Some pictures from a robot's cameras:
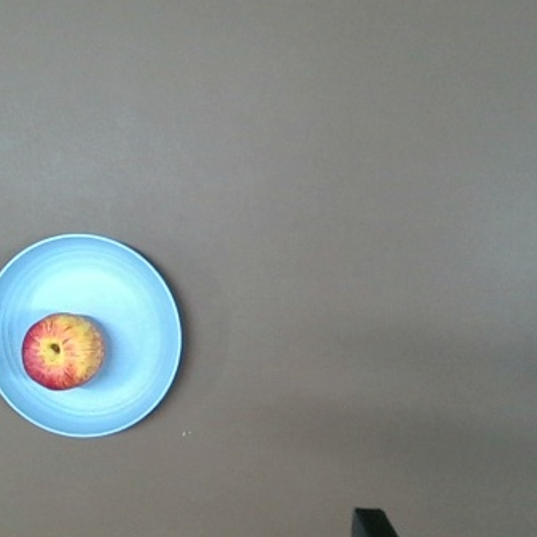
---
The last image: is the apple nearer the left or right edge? left
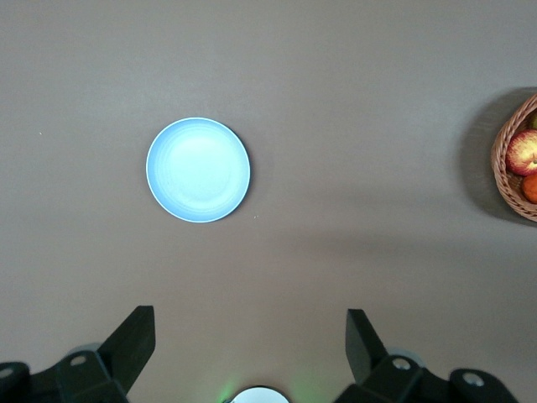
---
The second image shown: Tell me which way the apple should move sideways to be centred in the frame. left
